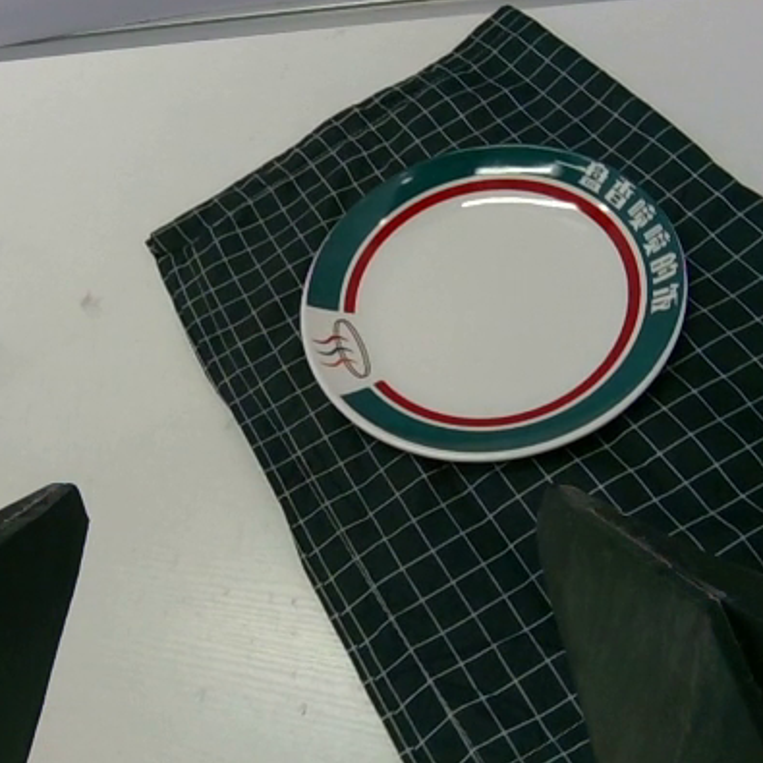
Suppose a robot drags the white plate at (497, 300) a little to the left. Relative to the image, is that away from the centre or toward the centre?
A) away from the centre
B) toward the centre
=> B)
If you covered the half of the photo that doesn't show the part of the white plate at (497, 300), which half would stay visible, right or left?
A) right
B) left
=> A)
